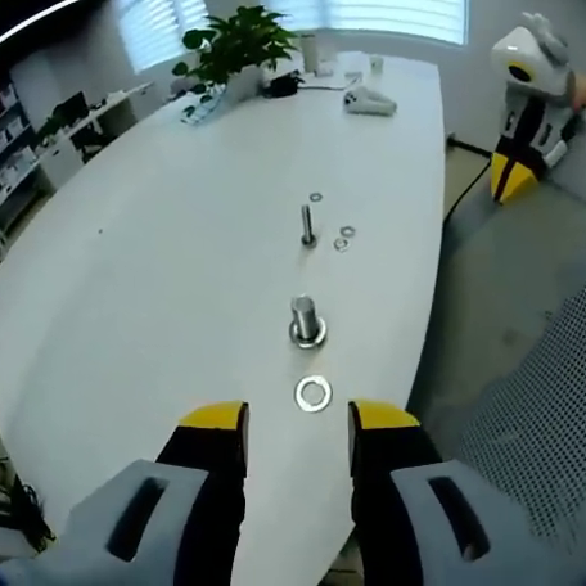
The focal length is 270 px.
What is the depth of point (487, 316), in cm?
20.8
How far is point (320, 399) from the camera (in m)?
0.239
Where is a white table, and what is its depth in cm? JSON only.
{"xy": [147, 278], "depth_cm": 35.7}
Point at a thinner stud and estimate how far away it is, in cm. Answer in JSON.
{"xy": [309, 221], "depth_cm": 31.5}
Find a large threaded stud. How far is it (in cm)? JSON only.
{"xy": [306, 319], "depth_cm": 23.2}
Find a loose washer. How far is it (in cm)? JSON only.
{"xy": [314, 395], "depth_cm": 24.2}
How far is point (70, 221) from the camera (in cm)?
52.3
